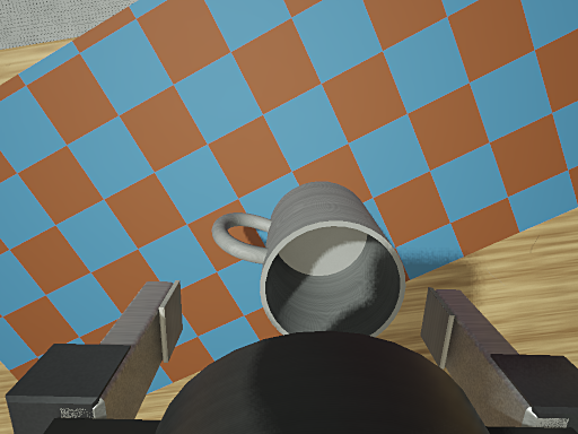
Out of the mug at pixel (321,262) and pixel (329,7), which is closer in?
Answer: Pixel (329,7).
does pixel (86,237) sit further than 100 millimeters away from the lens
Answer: Yes.
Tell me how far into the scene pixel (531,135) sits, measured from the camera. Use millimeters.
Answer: 276 millimeters.
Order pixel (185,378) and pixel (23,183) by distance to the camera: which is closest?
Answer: Pixel (23,183).
